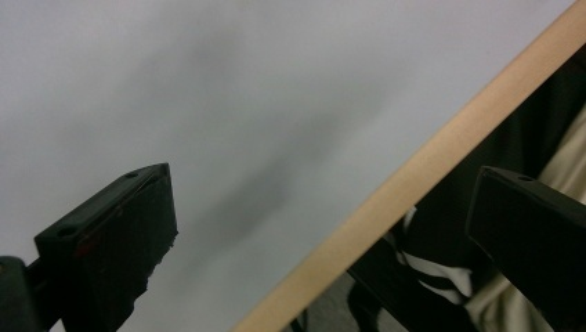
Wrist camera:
From the camera, how far is the spot at (397,87) (cm)?
18.4
Can you tell me whether the spot at (20,188) or the spot at (398,241) is closer to the camera?
spot at (20,188)
Distance to the spot at (390,169) exceeds distance to the spot at (545,248) by how much (cm)?
12.1
I'm checking: the spot at (288,159) further than 8 cm from the camera?
Yes.
Give me the range from the camera to the spot at (539,134). [cm]
22.4
